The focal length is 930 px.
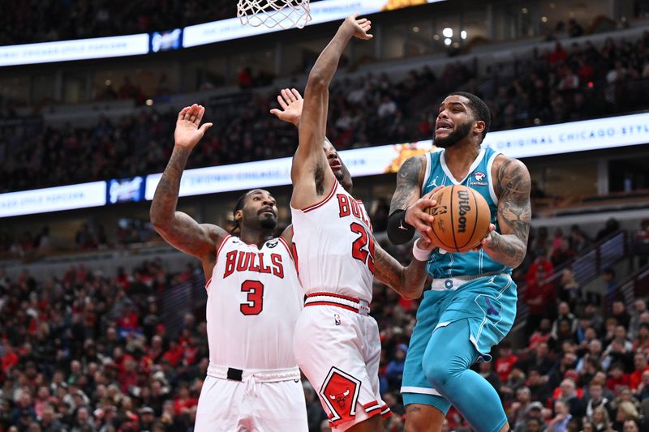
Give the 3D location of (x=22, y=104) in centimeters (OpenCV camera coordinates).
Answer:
(-1245, -461, 3819)

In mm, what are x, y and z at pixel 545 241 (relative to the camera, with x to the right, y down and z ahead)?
(4529, 532, 18984)

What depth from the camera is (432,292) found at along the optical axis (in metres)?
5.86

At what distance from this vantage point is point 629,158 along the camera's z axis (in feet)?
78.8

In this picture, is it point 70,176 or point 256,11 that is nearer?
point 256,11

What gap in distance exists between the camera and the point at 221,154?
1112 inches

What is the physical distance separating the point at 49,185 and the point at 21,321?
27.4 ft

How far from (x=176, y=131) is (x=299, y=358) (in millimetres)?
2300

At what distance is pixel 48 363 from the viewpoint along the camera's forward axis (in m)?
20.6

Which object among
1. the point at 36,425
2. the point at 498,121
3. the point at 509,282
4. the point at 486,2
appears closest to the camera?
the point at 509,282

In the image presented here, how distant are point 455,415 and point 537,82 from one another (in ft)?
41.1

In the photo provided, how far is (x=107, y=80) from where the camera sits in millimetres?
38062

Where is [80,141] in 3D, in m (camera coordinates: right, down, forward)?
(-8.52, -2.61, 32.38)

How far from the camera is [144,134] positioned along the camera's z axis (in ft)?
104

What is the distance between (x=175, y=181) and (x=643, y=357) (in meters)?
7.65

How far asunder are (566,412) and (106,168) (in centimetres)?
2212

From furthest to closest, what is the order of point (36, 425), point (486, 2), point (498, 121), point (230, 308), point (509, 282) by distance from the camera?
point (486, 2) → point (498, 121) → point (36, 425) → point (230, 308) → point (509, 282)

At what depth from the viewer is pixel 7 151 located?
3412 cm

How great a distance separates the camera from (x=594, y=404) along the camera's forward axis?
448 inches

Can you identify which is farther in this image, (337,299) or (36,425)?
(36,425)

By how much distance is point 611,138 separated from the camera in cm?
2145

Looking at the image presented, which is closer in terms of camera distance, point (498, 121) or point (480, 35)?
point (498, 121)

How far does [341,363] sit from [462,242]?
107cm
